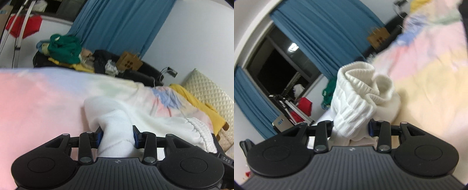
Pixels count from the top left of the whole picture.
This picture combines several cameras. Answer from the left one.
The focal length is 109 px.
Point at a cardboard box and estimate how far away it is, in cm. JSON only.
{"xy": [130, 63], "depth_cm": 163.3}
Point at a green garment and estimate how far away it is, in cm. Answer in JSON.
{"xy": [64, 49], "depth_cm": 94.8}
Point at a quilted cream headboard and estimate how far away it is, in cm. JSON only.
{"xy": [205, 89], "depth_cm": 108.5}
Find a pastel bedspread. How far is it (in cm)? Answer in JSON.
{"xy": [36, 102], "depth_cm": 22.7}
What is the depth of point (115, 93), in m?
0.476
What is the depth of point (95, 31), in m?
1.267
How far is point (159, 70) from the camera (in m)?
1.673
